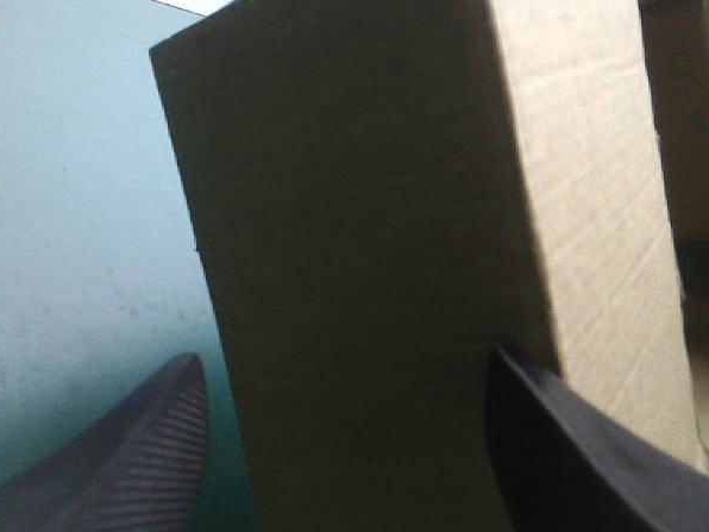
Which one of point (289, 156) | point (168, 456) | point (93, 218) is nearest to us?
point (168, 456)

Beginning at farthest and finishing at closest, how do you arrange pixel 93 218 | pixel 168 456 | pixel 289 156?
pixel 93 218
pixel 289 156
pixel 168 456

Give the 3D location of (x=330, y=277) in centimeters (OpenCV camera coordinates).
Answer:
(-0.6, 0.3, 13.8)

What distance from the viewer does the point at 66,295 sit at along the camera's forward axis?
0.326 meters

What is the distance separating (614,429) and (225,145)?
0.341ft

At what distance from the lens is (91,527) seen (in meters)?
0.068

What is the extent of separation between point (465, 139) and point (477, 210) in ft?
0.045

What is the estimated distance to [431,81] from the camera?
0.113 meters

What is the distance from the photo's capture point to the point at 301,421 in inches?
6.11

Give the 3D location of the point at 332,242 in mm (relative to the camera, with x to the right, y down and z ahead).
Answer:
(-5, -6, 135)

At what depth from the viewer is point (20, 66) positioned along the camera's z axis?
374 mm

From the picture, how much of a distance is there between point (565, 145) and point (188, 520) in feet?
0.349

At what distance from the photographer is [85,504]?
0.068m

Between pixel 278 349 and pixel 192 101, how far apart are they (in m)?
0.067

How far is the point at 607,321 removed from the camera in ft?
0.464

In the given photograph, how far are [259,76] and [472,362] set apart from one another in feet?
0.260

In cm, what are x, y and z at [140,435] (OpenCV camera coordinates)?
(-3.1, 2.4, 8.5)

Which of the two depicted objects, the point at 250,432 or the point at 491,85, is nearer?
the point at 491,85

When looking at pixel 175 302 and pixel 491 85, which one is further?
pixel 175 302

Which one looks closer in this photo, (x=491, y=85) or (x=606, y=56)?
(x=491, y=85)

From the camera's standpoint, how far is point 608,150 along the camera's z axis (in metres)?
0.153

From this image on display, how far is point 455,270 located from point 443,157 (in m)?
0.023

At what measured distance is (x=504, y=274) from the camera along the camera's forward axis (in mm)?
116
